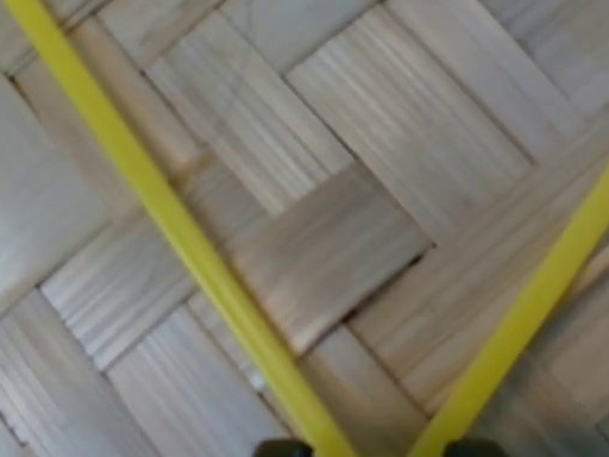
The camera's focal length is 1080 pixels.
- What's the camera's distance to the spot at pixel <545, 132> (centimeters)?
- 14.0 centimeters
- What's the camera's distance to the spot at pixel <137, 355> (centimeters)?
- 14.3 centimeters
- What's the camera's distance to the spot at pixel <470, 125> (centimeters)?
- 14.2 centimeters
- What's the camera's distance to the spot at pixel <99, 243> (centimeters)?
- 14.5 centimeters
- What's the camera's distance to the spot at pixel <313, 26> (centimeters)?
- 14.7 centimeters
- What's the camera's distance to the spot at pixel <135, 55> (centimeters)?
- 15.0 centimeters
